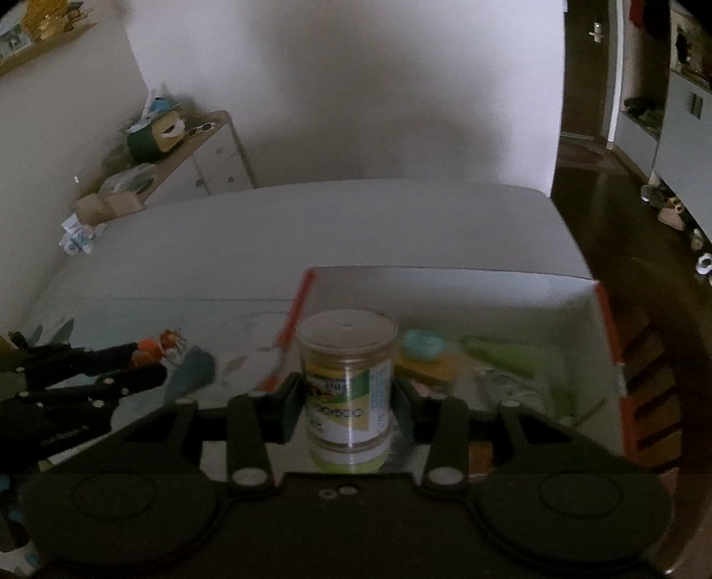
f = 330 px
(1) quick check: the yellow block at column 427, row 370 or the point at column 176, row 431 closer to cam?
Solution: point at column 176, row 431
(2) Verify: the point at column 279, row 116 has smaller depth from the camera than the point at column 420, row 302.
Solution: No
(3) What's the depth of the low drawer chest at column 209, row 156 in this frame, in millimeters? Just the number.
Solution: 1018
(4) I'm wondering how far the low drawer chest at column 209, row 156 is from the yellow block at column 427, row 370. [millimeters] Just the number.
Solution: 1098
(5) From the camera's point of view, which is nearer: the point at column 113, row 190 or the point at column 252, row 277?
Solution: point at column 252, row 277
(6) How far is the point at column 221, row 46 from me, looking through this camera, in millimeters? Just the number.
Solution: 864
